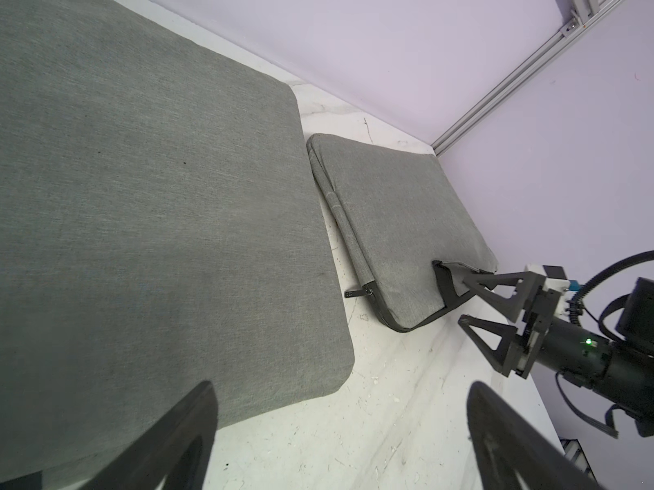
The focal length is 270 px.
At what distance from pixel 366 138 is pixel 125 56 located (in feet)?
1.367

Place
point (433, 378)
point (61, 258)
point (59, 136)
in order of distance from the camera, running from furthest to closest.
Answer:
1. point (433, 378)
2. point (59, 136)
3. point (61, 258)

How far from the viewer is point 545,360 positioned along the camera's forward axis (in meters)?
0.298

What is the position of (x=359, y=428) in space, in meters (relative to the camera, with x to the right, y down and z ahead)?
(0.035, 0.182, 0.290)

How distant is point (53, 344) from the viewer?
160 millimetres

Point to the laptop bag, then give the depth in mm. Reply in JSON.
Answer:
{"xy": [397, 221], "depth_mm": 434}

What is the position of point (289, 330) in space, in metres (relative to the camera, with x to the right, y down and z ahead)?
(-0.033, 0.072, 0.250)

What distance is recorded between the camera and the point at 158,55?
288 millimetres

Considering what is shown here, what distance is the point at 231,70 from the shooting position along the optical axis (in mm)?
348

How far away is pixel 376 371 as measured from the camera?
1.092ft

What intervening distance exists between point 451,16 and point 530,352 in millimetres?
571

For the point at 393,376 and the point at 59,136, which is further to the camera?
the point at 393,376

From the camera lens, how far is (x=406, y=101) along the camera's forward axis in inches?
25.90

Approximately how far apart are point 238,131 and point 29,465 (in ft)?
0.911

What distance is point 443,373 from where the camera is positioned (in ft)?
1.305

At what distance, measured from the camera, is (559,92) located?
1.967 feet

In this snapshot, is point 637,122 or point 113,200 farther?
point 637,122

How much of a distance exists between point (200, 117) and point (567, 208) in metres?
0.731
